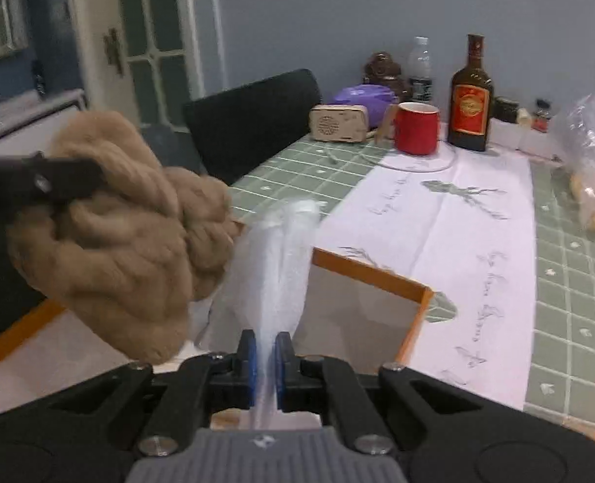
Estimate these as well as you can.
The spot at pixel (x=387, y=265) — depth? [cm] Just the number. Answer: 41.4
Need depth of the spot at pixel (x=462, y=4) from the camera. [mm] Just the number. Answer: 681
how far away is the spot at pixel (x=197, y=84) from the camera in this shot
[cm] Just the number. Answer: 118.3
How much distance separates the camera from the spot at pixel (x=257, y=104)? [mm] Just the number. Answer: 713
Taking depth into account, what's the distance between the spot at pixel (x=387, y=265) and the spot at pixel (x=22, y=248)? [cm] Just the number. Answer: 36.5
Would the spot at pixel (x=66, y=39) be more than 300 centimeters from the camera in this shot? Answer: No.
